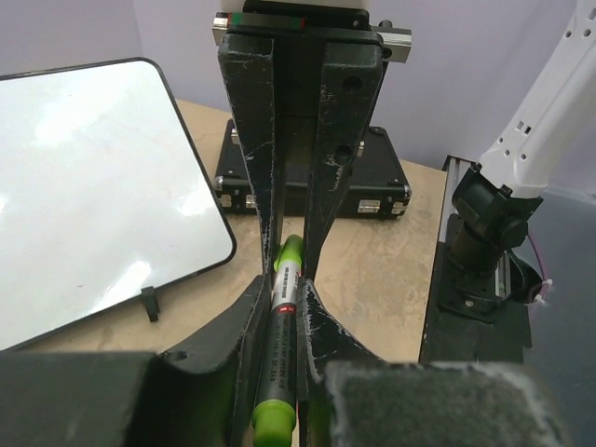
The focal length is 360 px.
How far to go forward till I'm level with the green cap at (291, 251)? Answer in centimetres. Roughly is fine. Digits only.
4
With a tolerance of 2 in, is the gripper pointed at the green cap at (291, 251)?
yes
